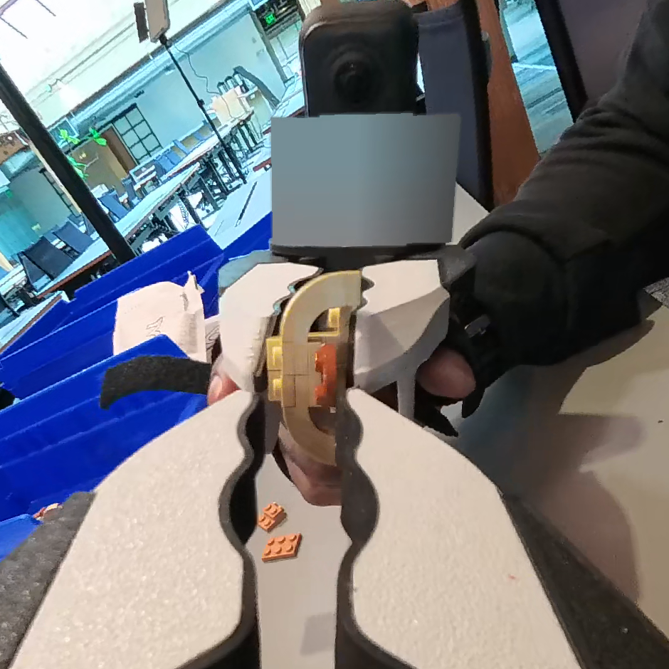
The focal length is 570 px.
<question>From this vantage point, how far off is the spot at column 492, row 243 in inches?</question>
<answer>I'd estimate 13.9 inches.</answer>
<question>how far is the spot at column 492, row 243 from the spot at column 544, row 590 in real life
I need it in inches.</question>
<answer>I'd say 11.7 inches.</answer>
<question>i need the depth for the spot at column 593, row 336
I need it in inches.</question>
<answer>Roughly 14.0 inches from the viewpoint.</answer>
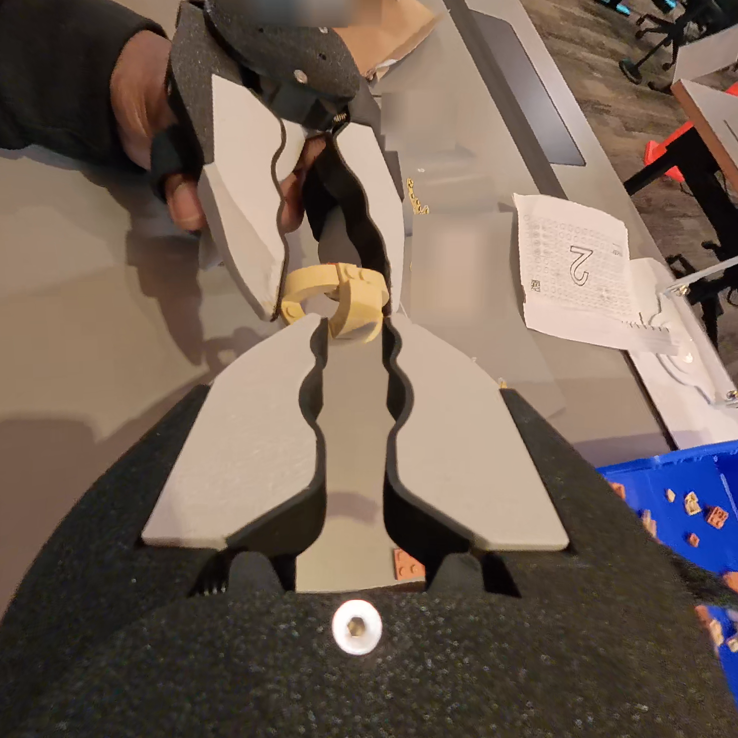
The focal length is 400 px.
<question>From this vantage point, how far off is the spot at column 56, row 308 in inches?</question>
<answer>I'd estimate 8.1 inches.</answer>
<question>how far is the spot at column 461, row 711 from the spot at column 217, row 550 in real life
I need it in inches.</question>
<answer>I'd say 1.5 inches.</answer>
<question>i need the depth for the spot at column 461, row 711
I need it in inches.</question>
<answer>Roughly 1.8 inches from the viewpoint.</answer>
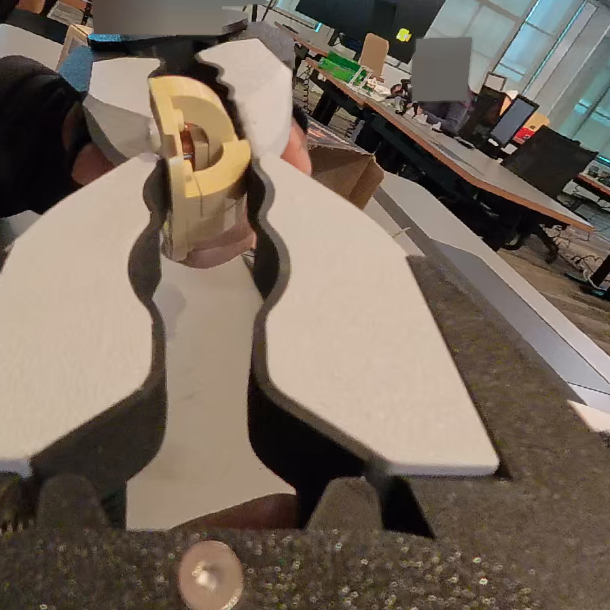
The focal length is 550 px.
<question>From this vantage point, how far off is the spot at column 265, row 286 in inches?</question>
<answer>I'd estimate 4.1 inches.</answer>
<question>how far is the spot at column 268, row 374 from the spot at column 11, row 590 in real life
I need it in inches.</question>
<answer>I'd say 1.5 inches.</answer>
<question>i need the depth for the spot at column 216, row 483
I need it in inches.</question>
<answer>Roughly 10.3 inches from the viewpoint.</answer>
